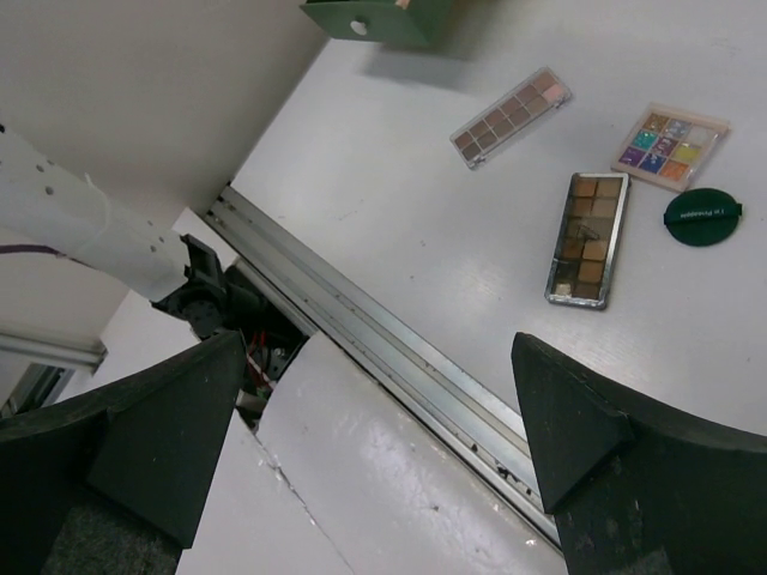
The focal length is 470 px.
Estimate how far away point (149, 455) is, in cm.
9.4
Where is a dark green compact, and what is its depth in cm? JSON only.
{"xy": [701, 216], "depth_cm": 38.1}
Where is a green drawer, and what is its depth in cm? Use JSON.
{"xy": [411, 23], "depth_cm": 51.3}
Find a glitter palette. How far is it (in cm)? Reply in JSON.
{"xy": [669, 143], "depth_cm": 41.8}
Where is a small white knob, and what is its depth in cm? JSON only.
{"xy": [357, 26], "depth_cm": 56.2}
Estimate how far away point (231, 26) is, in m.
0.699
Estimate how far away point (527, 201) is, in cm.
47.6
